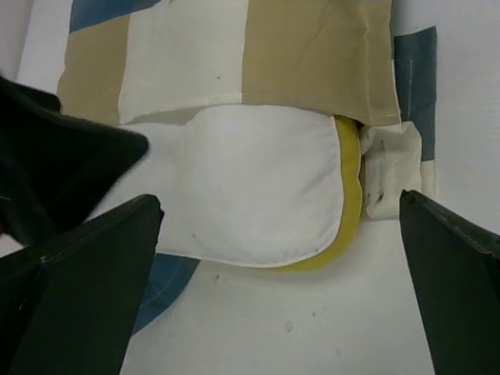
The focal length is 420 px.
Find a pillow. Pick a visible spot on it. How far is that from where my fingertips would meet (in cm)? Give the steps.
Where the fingertips would meet: at (279, 201), depth ≈ 14.9 cm
Pillow: at (251, 181), depth ≈ 26.4 cm
Ahead = object depth − fingertip depth = 26.4 − 14.9 = 11.5 cm
Right of the fingertips ≈ -2.2 cm
Down from the fingertips ≈ 0.2 cm
Distance = √(ahead² + right² + down²) = √(11.5² + (-2.2)² + 0.2²) = 11.7 cm
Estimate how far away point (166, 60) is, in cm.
31.0
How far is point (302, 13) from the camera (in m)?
0.278
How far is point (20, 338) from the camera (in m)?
0.074
